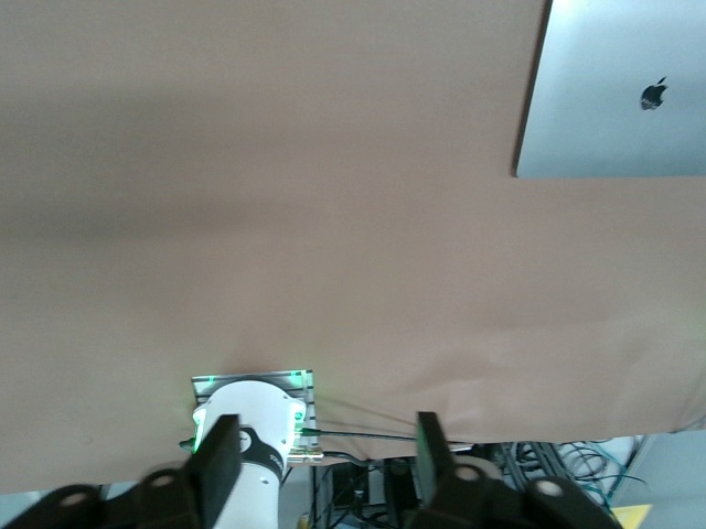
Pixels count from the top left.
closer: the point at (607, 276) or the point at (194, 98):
the point at (194, 98)
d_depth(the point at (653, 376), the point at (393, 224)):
0.231 m
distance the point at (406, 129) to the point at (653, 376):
0.699 m
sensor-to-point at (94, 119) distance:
0.472 m
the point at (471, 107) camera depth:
0.510 m
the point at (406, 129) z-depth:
0.516 m
